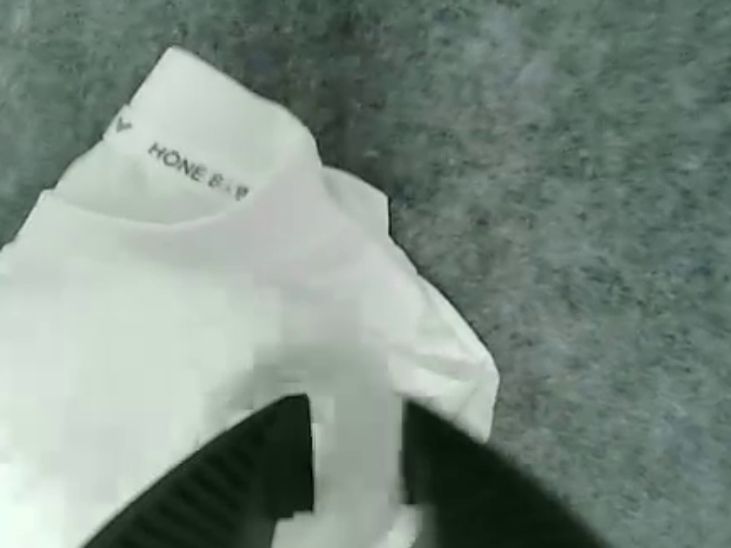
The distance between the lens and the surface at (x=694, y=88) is 197mm.
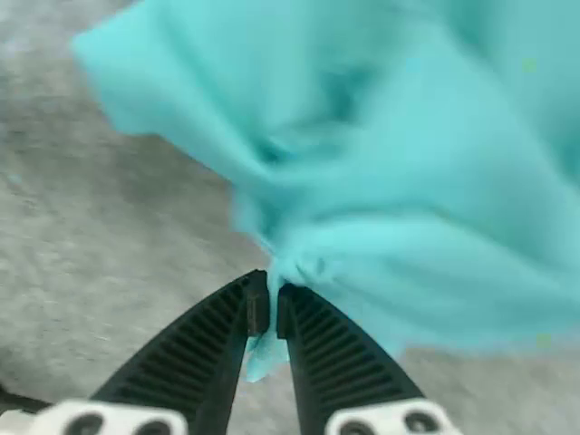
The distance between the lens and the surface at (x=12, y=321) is 209mm.
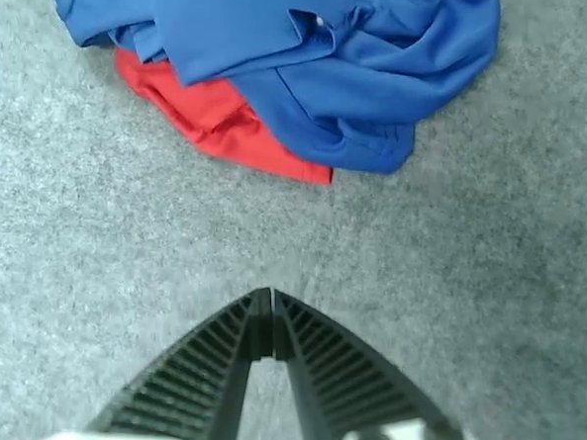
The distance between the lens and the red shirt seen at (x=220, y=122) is 268mm.
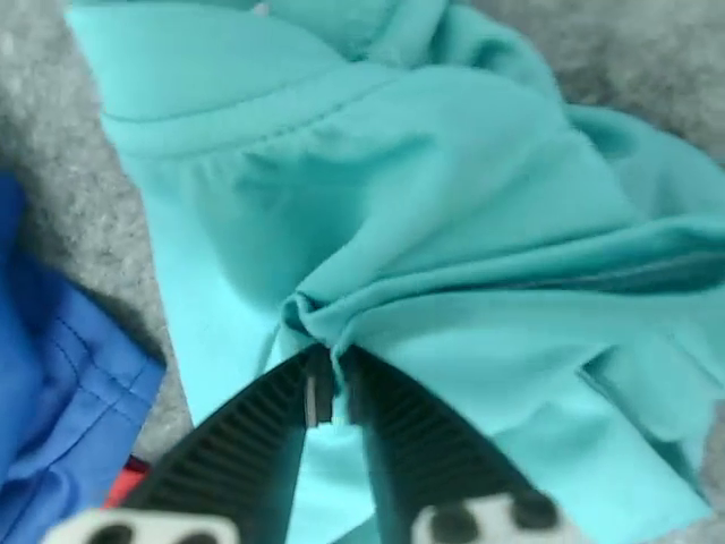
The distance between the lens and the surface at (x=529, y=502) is 77mm.
